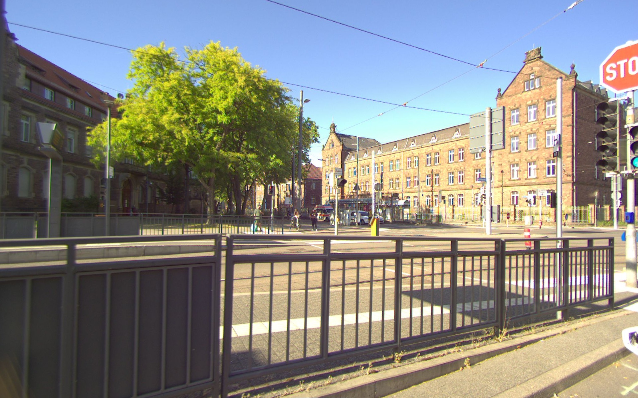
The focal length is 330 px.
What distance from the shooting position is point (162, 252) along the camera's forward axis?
10032mm

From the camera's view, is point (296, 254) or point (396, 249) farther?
point (396, 249)

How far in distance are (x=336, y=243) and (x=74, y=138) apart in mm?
37075

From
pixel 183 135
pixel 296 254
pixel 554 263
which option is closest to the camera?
pixel 554 263

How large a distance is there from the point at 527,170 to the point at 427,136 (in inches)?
806

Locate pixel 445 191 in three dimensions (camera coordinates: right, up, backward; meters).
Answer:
(22.10, 1.68, -58.24)

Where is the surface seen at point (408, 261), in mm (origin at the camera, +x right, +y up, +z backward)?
(2365, -1590, -8922)

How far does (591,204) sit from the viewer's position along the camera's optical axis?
3967cm

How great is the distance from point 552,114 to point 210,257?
8360 millimetres

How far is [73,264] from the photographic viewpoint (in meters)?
8.10

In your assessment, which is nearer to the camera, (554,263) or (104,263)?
(554,263)

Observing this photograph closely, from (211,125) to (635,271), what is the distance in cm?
2434

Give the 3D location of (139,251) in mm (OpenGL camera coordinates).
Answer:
(-5418, -1439, -9718)

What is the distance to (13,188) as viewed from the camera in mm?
28152

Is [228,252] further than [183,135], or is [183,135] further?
[183,135]

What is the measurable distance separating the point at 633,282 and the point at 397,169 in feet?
209

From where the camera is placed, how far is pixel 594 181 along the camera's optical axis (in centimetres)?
4493

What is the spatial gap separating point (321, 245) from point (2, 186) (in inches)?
1206

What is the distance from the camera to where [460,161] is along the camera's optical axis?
5582cm

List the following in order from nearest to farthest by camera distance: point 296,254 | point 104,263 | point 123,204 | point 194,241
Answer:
1. point 104,263
2. point 296,254
3. point 194,241
4. point 123,204

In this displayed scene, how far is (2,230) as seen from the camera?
9.89 meters

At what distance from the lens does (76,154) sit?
36.5 meters

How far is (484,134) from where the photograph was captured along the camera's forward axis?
1917cm
